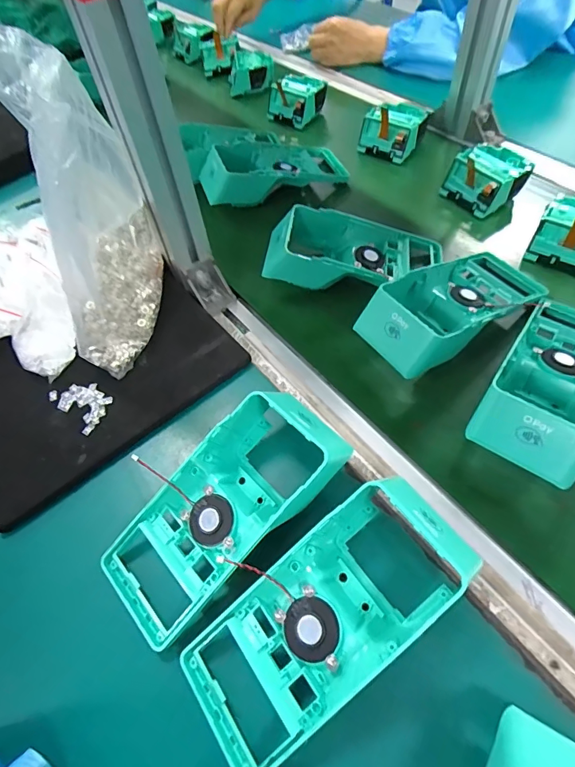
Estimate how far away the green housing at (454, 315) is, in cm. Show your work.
Endpoints: (373, 350), (507, 262)
True size ≈ 15.3 cm
Size in the image = √((507 − 373)² + (350 − 262)²) = 160 px
Focal length ≈ 430 px
Distance = focal length × true size / size in the image = 430 × 15.3 / 160 = 41.1 cm
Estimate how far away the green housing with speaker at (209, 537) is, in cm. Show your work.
Endpoints: (312, 413), (125, 607)
True size ≈ 19.5 cm
Size in the image = √((312 − 125)² + (607 − 413)²) = 269 px
Distance = focal length × true size / size in the image = 430 × 19.5 / 269 = 31.2 cm
